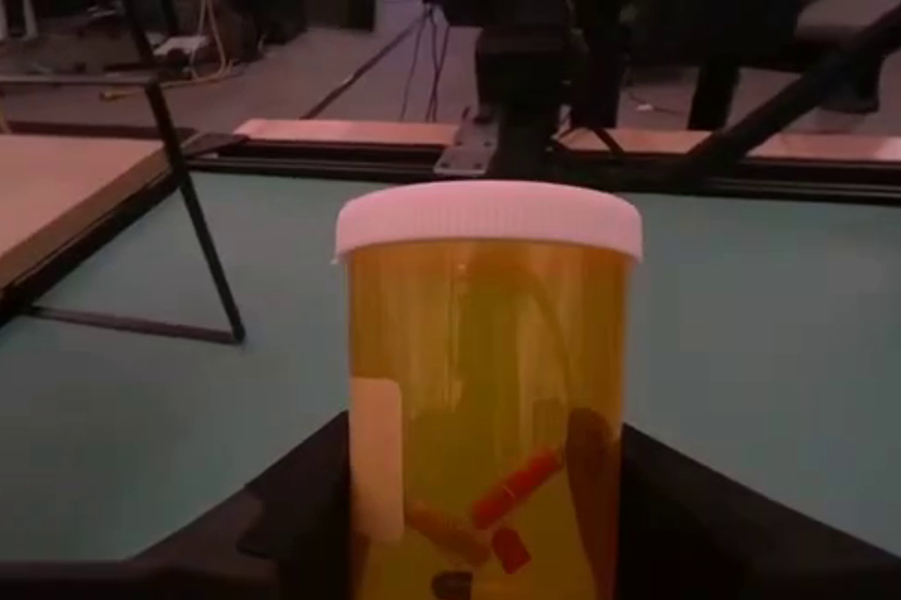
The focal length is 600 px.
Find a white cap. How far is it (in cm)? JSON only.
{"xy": [490, 222], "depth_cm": 7.4}
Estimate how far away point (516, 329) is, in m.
0.074
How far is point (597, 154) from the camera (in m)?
0.563
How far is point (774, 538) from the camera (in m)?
0.061
